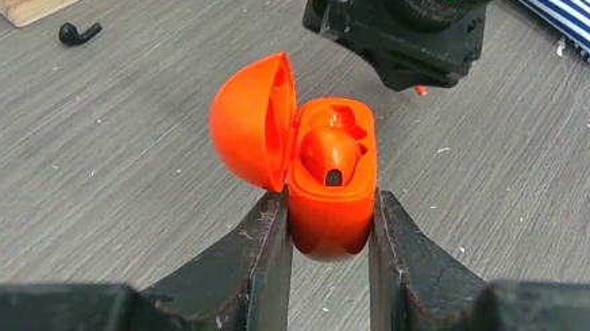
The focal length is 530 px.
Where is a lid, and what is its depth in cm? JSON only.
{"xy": [254, 108], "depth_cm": 11.4}
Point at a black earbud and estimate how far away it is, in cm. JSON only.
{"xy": [68, 34], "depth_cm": 39.2}
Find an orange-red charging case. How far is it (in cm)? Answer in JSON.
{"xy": [313, 149], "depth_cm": 12.0}
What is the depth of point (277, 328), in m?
0.11
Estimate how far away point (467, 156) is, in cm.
37.6
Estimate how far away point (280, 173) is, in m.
0.12
